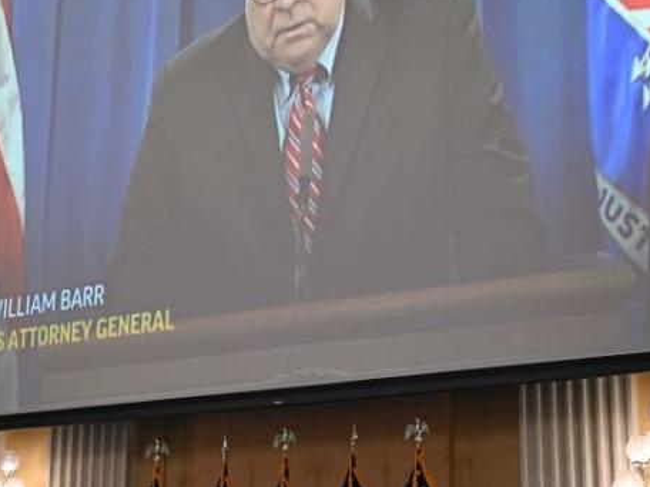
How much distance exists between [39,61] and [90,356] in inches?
69.1

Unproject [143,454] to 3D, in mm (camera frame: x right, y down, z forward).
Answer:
(-961, 1119, 9007)

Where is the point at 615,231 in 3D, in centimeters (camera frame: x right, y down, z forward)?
(122, -5, 725)

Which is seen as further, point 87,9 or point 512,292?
point 87,9

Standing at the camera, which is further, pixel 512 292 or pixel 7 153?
pixel 7 153

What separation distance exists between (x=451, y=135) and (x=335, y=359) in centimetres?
115

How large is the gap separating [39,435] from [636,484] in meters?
3.56

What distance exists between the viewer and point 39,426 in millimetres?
8789

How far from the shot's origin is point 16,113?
9.33 meters

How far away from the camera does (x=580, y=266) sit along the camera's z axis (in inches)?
287

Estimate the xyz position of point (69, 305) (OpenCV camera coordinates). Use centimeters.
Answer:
(-133, 32, 883)

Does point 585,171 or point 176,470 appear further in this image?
point 176,470

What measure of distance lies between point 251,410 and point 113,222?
1203 mm

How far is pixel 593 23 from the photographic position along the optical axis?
7.54 metres

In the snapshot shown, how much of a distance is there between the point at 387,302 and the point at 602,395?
1032 millimetres

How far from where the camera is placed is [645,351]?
7.05 m

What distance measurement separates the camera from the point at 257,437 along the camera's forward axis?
8.64 metres

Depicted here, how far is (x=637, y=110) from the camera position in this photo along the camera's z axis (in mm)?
7336

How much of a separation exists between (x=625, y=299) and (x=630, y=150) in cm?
65

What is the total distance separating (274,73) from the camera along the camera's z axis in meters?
8.42

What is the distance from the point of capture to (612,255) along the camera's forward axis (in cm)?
723
